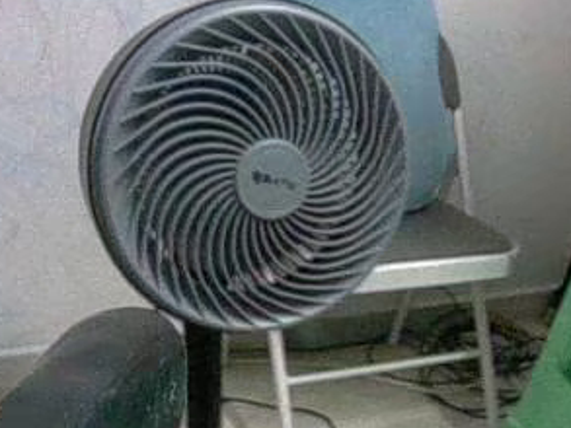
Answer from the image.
Q1. distance camera the spot at (x=172, y=137)
Report lengths in cm. Digits only.
A1. 59

Q2. If you measured straight from the spot at (x=215, y=364) to the spot at (x=137, y=238) with a ruler, what would you get, in cm? Digits only.
A2. 22

Q3. Guess how far the spot at (x=215, y=364) is from the lens. Report lengths in cm. Digits only.
A3. 77

Q4. Estimate depth: the spot at (x=349, y=57). Report lengths in cm. Digits only.
A4. 64

Q5. Pick the farther one: the spot at (x=30, y=415) or the spot at (x=137, y=238).
A5. spot at (x=137, y=238)

